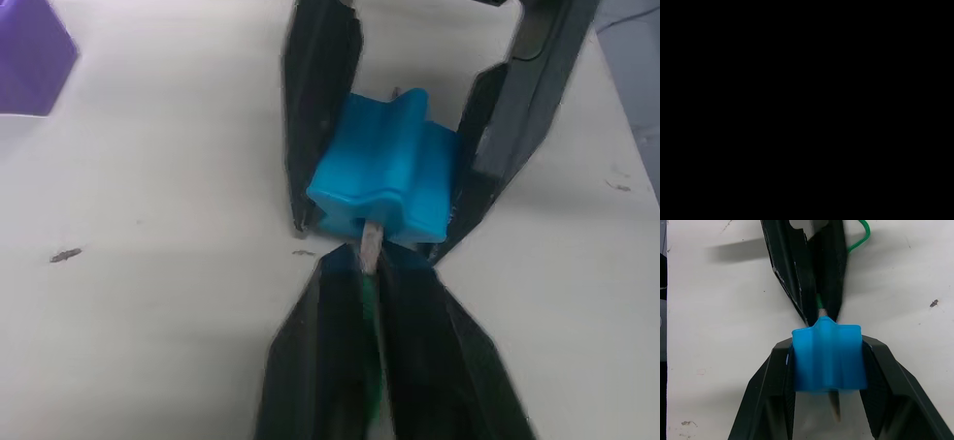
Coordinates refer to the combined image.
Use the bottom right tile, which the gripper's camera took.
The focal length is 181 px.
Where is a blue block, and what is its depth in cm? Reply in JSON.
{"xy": [828, 358], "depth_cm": 7.2}
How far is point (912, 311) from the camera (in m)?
0.114
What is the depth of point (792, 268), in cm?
8.3
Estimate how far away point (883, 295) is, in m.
0.117
